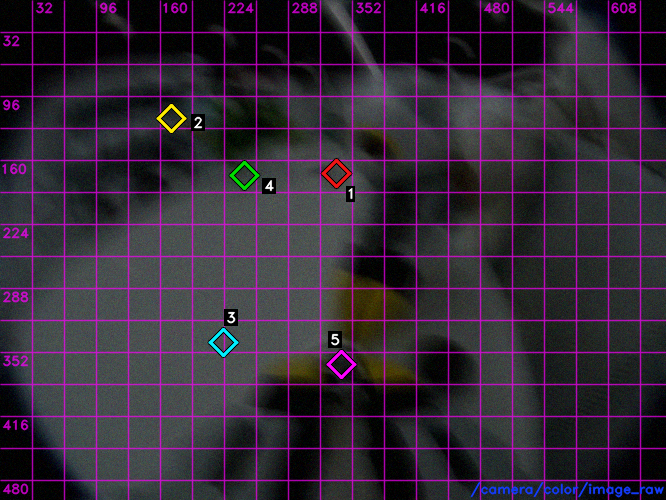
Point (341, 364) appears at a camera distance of 12.6cm.
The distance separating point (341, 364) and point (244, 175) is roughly 94.2cm.
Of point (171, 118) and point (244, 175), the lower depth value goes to point (244, 175).
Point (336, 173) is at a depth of 67.1cm.
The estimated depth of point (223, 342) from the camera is 15.8cm.
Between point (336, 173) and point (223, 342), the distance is 61.9cm.
